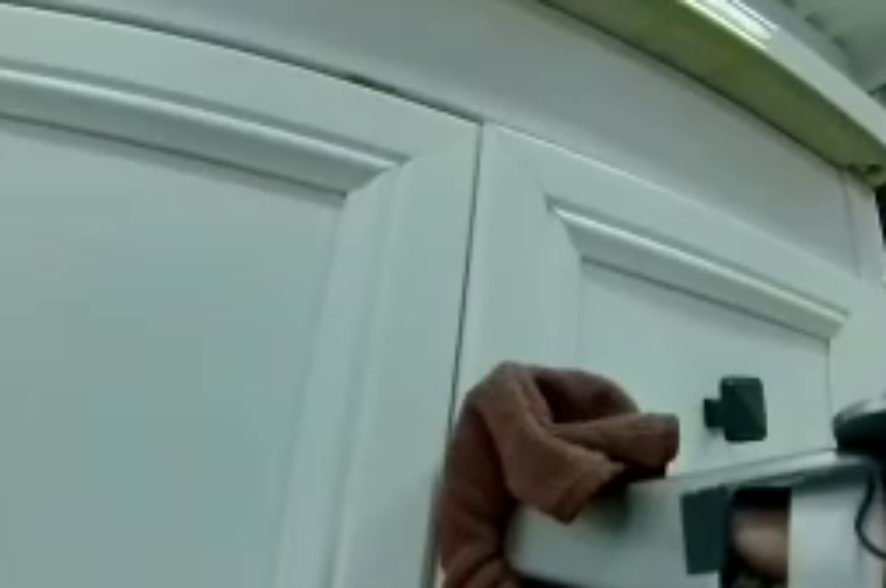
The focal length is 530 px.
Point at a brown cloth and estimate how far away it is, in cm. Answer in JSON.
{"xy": [541, 439], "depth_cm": 13.9}
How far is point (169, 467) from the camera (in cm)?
15.5
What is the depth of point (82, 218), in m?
0.162
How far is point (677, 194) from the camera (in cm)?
25.6
